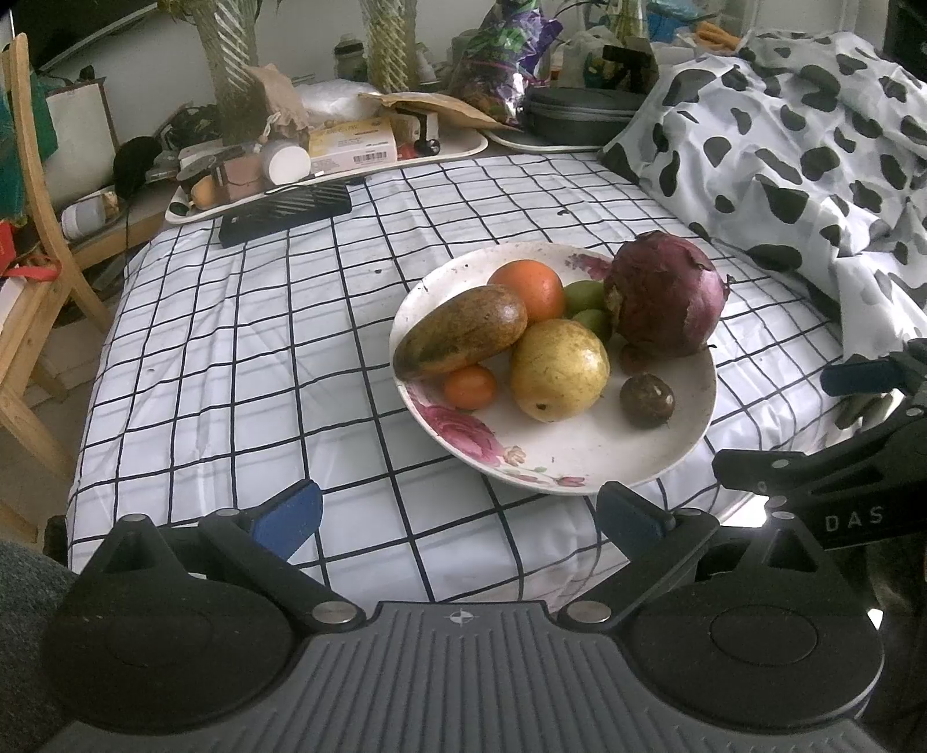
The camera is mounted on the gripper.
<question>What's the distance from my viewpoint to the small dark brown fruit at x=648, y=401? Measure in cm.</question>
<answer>23.0 centimeters</answer>
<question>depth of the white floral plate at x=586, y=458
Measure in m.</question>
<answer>0.227 meters</answer>
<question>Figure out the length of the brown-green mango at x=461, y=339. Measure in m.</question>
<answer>0.076 meters</answer>
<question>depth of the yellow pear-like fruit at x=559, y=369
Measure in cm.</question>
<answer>20.8 centimeters</answer>
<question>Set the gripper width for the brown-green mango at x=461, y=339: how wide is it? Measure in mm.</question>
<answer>36 millimeters</answer>
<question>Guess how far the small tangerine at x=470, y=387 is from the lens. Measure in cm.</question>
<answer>23.5 centimeters</answer>
